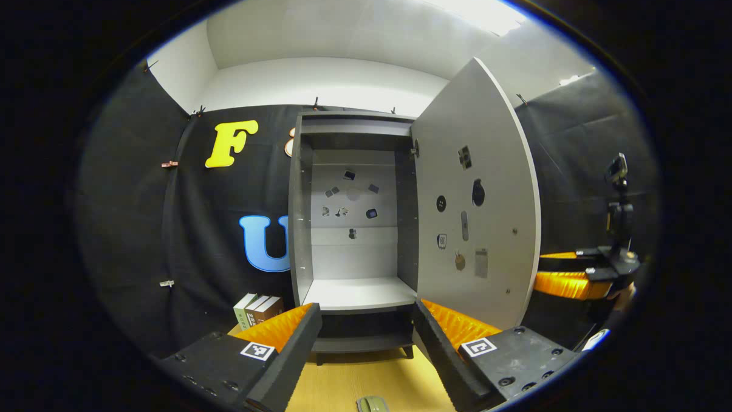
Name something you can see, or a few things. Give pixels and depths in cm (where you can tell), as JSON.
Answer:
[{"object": "small dark stickers", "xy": [462, 155], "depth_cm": 32.2}, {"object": "open grey cabinet door", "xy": [480, 234], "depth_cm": 27.6}, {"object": "square black-and-white coded marker tags", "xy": [257, 350]}]

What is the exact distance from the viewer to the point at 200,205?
0.748m

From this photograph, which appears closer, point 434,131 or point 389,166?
point 434,131

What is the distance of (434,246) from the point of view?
1.420 ft

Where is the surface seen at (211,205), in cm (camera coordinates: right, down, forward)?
(-79.5, -1.2, 77.4)

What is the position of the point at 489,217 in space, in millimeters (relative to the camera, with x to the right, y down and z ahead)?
(190, 18, 256)

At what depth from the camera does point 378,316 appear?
67.2 cm

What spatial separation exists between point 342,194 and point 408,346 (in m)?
0.719

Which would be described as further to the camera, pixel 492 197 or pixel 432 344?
pixel 492 197

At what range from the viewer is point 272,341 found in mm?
80

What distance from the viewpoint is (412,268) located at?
60.8 cm

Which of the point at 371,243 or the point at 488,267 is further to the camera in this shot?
the point at 371,243

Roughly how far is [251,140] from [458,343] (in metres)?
1.179

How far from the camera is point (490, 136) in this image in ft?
0.786

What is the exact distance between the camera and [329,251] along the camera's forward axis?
757 mm

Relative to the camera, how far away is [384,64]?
4.662 ft

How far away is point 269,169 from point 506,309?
3.501ft

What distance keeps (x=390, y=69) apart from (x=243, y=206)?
1810 millimetres
